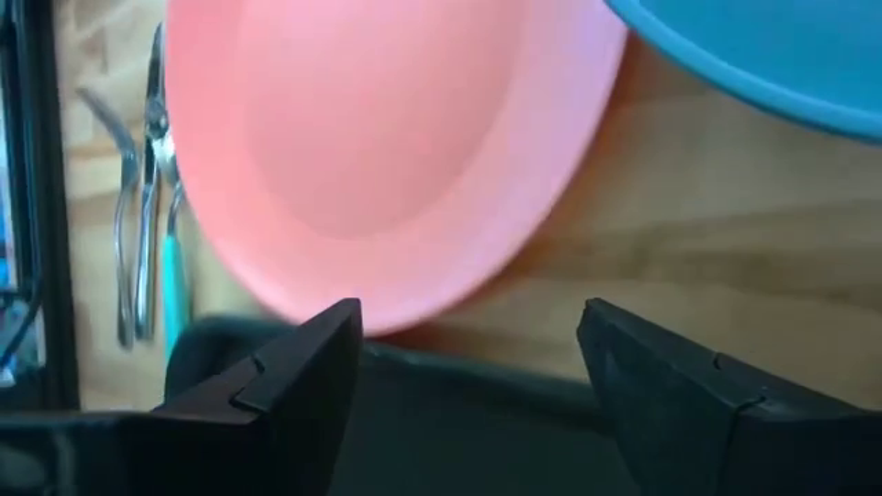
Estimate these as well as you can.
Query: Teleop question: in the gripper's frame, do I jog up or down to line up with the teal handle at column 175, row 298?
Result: down
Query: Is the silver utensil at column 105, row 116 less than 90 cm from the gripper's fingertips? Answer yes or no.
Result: yes
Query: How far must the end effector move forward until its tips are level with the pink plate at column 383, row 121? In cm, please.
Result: 10
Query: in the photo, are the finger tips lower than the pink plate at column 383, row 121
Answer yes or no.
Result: yes
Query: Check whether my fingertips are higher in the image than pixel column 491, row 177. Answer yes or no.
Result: no
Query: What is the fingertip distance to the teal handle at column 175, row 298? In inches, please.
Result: 10
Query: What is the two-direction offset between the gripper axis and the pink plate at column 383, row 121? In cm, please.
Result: 3 left and 4 up
